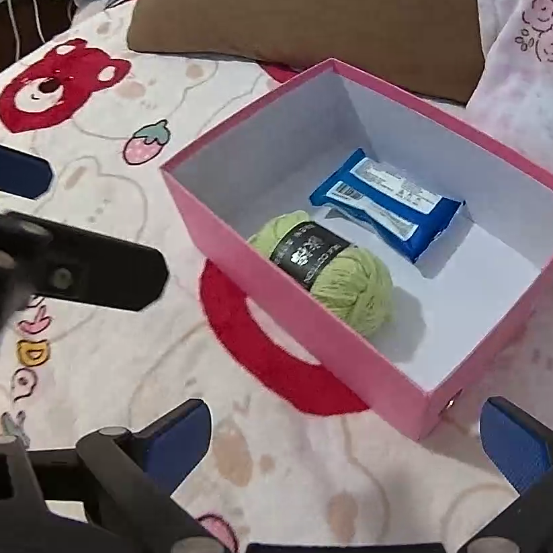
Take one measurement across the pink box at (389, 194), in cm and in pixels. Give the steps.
Real span: about 22.6 cm
Edges: (276, 321), (457, 119)
Span in the image = sqrt((457 - 276)^2 + (321 - 119)^2) = 271 px
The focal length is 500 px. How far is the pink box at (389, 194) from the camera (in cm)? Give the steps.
Distance from the camera = focal length * real span / span in the image = 500 * 22.6 / 271 = 41.7 cm
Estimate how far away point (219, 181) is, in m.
0.443
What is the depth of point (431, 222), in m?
0.440
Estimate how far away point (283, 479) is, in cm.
34.6
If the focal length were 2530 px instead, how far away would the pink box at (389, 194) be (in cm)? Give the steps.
Distance from the camera = focal length * real span / span in the image = 2530 * 22.6 / 271 = 211.0 cm
